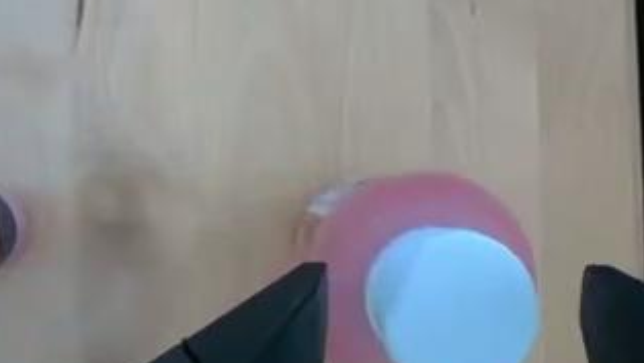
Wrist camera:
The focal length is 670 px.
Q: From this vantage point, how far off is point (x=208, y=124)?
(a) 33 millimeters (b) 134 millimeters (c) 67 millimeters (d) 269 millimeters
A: d
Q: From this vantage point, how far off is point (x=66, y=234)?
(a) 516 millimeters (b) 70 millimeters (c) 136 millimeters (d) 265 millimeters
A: d
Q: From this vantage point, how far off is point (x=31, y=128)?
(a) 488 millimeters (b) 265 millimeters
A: b
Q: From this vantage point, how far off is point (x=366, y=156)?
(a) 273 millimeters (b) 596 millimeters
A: a
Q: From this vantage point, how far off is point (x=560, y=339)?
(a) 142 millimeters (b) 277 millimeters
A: b
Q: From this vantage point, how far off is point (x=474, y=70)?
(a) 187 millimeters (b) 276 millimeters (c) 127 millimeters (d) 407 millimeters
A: b
